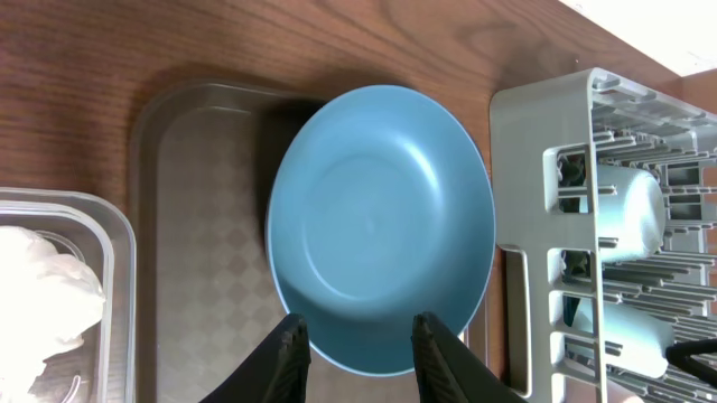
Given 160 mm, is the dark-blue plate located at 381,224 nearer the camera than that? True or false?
False
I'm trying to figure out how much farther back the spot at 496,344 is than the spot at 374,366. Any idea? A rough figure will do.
Approximately 142 mm
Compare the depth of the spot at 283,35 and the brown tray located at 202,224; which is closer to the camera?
The brown tray located at 202,224
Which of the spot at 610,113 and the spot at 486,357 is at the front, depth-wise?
The spot at 486,357
